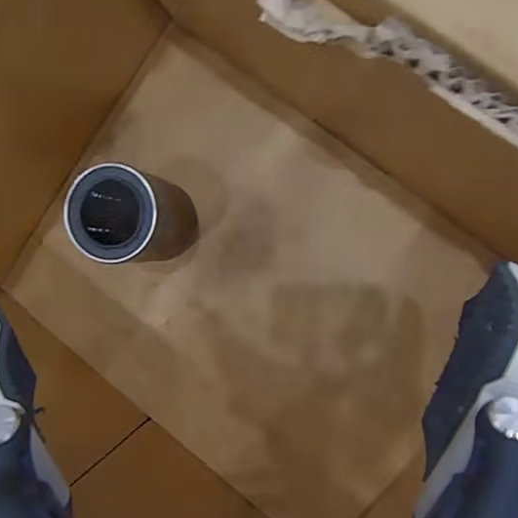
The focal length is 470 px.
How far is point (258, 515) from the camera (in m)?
0.287
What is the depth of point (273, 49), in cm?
20.4
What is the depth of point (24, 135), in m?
0.254
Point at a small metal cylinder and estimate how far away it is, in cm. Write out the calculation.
Position in the image: (123, 216)
Endpoints: (126, 164), (133, 261)
Span in the image = √((133 − 126)² + (261 − 164)²) = 97 px
Actual span ≈ 4.8 cm
Distance = focal length × actual span / span in the image = 470 × 4.8 / 97 = 23.3 cm
